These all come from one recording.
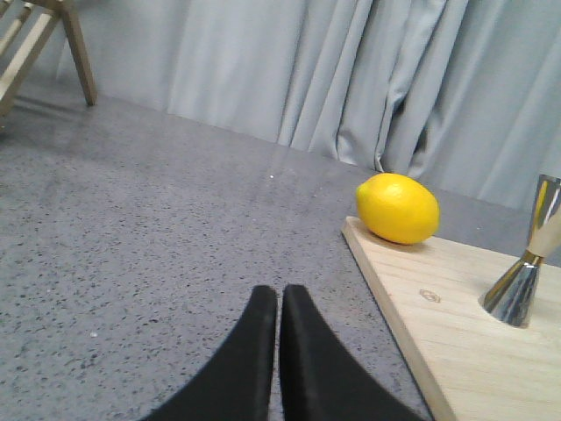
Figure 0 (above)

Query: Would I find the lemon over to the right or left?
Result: Right.
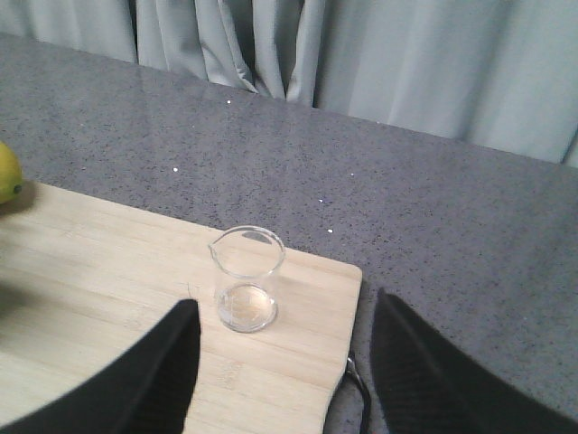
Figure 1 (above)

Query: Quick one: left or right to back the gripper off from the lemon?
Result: Right.
